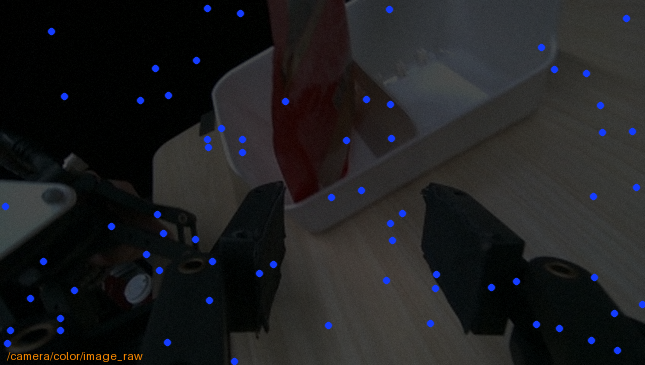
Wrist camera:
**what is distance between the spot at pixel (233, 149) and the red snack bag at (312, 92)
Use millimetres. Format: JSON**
{"estimate_mm": 82}

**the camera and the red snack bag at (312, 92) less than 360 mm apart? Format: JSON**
{"estimate": true}

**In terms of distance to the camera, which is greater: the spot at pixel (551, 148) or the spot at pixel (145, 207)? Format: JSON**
{"estimate": "spot at pixel (551, 148)"}

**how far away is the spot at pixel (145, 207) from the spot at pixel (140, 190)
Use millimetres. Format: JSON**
{"estimate_mm": 1147}

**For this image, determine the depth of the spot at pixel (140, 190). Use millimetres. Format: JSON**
{"estimate_mm": 1196}

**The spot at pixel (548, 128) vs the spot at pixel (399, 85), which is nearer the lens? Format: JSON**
{"estimate": "spot at pixel (548, 128)"}

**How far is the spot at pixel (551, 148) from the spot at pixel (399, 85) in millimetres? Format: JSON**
{"estimate_mm": 150}

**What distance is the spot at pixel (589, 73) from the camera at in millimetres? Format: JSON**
{"estimate_mm": 259}

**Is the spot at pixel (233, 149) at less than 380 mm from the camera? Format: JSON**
{"estimate": true}

